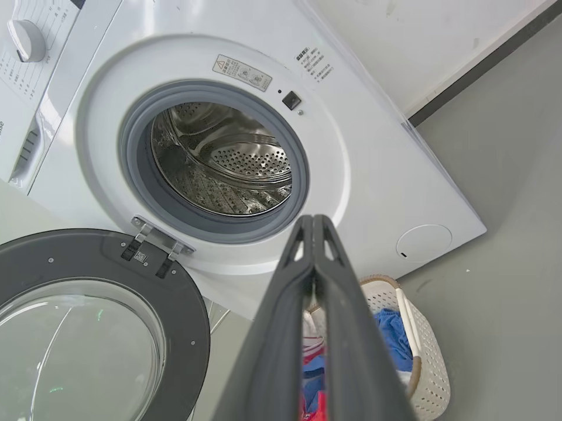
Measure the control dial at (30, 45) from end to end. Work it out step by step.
Actual size ≈ 5.5 cm
Endpoints: (20, 20), (37, 61)
Size in the image = √((37 - 20)² + (61 - 20)²) = 44 px
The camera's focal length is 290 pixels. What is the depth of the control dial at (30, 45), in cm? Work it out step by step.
Distance = focal length × actual size / size in the image = 290 × 5.5 / 44 = 36.2 cm
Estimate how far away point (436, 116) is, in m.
1.006
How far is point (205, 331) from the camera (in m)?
0.626
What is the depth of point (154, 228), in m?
0.616
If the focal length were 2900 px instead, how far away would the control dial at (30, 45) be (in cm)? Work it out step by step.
Distance = focal length × actual size / size in the image = 2900 × 5.5 / 44 = 362.5 cm
